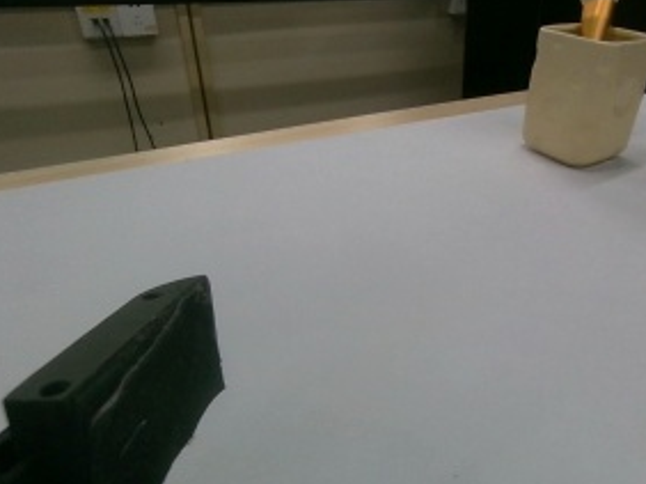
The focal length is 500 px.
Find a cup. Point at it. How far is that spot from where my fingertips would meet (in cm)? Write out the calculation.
Where the fingertips would meet: at (441, 294), depth ≈ 11.4 cm
Cup: at (589, 76), depth ≈ 40.7 cm
Forward = object depth - fingertip depth = 40.7 - 11.4 = 29.3 cm
Right of the fingertips ≈ 14.7 cm
Down from the fingertips ≈ -16.0 cm
Distance = √(forward² + right² + down²) = √(29.3² + 14.7² + (-16.0)²) = 36.5 cm
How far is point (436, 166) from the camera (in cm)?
44.4
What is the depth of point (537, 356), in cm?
25.1
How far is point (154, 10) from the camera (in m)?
1.264
